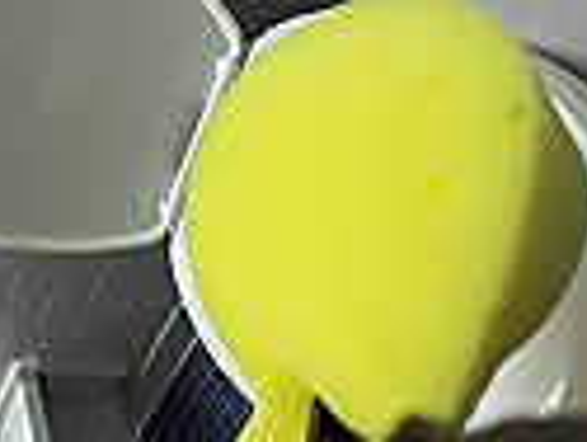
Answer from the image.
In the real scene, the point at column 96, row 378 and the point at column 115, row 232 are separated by 68.5 centimetres, point to point.
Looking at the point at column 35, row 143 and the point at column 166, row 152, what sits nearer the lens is the point at column 35, row 143.
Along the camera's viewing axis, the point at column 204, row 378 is 110.5 centimetres out.
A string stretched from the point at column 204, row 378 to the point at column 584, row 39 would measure 108.5 centimetres.
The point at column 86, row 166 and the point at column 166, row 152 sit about 9.3 centimetres from each other.
